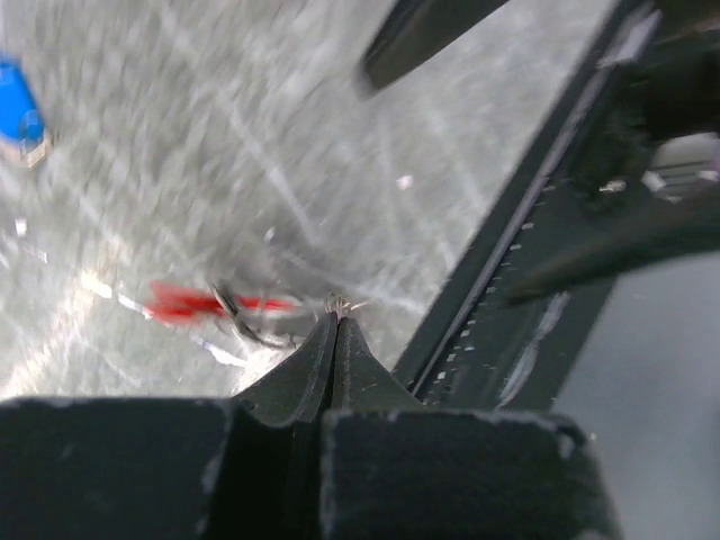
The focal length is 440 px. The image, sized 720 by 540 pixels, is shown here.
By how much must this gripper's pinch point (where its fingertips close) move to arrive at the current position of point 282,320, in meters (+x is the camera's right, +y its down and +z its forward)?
(-0.047, 0.015, 0.158)

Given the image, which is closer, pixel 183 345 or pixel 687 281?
pixel 183 345

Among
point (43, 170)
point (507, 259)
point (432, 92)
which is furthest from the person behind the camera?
point (507, 259)

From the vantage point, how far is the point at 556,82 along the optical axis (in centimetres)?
36.3

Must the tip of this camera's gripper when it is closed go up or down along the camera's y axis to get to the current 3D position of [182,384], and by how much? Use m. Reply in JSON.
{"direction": "down", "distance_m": 0.056}

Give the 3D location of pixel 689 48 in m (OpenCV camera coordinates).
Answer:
(0.288, -0.195, 0.381)

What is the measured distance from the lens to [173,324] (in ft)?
0.933

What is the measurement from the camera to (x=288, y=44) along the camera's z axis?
0.291 metres

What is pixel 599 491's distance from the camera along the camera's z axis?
31 millimetres

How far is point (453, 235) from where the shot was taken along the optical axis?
0.345m

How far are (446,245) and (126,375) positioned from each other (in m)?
0.241

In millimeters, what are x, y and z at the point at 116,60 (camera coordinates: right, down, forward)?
(-144, -127, 260)

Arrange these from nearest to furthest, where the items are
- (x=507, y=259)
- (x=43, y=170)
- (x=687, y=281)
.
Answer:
(x=43, y=170), (x=507, y=259), (x=687, y=281)

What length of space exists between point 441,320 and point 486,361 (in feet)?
0.182

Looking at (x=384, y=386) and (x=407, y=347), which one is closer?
(x=384, y=386)

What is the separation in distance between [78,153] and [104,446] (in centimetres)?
28.2

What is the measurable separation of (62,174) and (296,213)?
5.54 inches

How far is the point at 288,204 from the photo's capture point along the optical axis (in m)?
0.301

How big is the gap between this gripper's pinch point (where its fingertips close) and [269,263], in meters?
0.163

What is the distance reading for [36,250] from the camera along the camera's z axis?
10.07 inches

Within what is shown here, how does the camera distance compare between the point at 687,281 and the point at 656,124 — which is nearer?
the point at 656,124

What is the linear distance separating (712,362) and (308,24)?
20.06 inches

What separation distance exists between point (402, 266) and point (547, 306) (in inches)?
5.56

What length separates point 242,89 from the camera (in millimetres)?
284

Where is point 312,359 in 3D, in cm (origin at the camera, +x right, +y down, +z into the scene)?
(-1.1, 2.0, 10.2)

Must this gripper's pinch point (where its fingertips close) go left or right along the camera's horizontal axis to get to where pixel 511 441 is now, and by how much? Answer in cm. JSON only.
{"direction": "right", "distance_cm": 1.7}

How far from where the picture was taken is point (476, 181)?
347 millimetres
